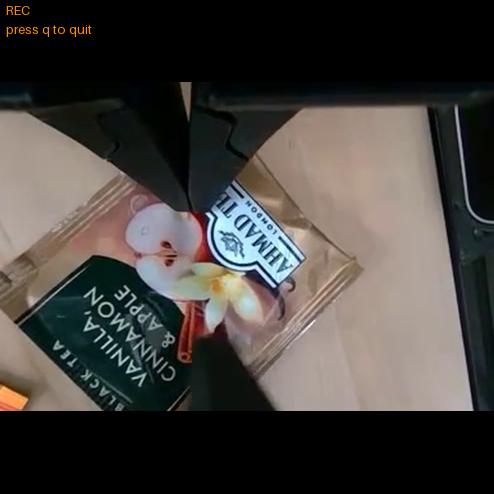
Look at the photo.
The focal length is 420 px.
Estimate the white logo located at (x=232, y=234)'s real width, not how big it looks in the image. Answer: 15 millimetres wide.
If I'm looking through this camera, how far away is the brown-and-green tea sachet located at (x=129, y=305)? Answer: Close to 89 millimetres.
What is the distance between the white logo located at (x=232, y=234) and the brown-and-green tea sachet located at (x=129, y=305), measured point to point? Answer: 27 millimetres
